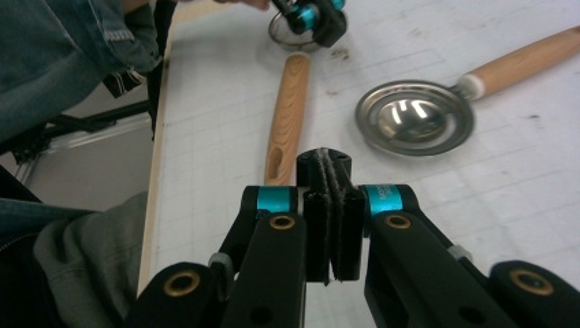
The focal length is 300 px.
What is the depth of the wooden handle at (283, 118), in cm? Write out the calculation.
Real size: about 1.9 cm
Edges: (274, 117), (301, 122)
Size in pixels = sqrt((301 - 274)^2 + (122 - 117)^2) = 27 px
Distance = focal length * real size / size in pixels = 300 * 1.9 / 27 = 21.1 cm
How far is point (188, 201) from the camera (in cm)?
20.3
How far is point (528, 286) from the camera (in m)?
0.05
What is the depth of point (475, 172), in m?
0.17
